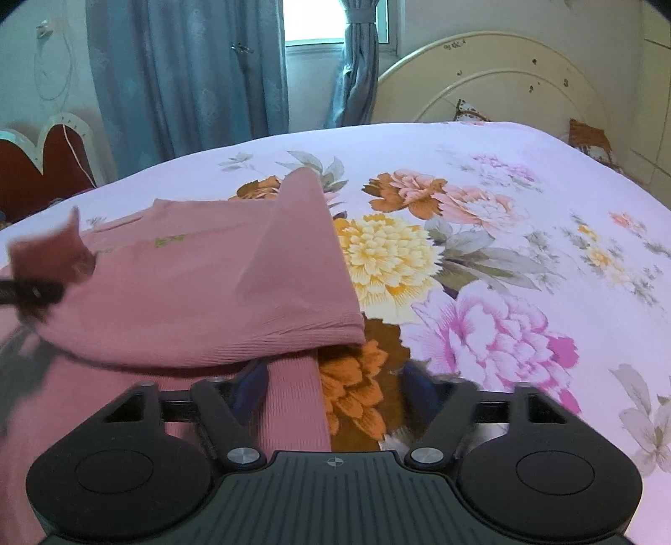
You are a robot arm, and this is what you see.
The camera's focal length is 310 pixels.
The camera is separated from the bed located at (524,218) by 0.281 m.
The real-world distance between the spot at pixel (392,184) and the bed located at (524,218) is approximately 0.154 m.
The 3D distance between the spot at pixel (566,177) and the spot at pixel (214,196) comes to 0.513 m.
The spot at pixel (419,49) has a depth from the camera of 1.031 m.
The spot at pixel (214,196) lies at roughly 0.349 m from the camera.
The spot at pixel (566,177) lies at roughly 0.365 m from the camera.
